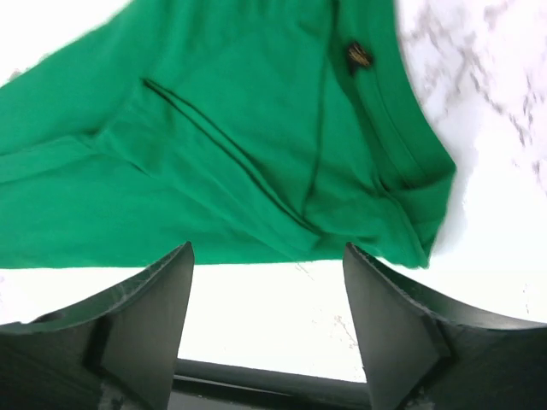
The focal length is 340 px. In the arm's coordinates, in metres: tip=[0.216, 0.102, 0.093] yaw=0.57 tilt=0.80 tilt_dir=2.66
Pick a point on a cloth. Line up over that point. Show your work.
Cloth: pixel (214, 124)
Going straight down, the gripper lands at: (321, 217)
Offset right in the image ≈ -0.079 m
Offset up in the image ≈ 0.060 m
Image right, in the arm's axes = (cos(yaw), sin(yaw)) = (cos(0.57), sin(0.57)) = (0.842, 0.540)
Image up, in the arm's axes = (-sin(yaw), cos(yaw)) = (-0.540, 0.842)
Move = offset right × image right + offset up × image up = -0.079 × (0.842, 0.540) + 0.060 × (-0.540, 0.842) = (-0.099, 0.008) m
Goal = tip + move = (0.216, 0.102) + (-0.099, 0.008) = (0.117, 0.110) m
Distance to move = √((-0.099)² + 0.008²) = 0.099 m
Lined up already (within 0.02 m)? 0.099 ≥ 0.02, so no
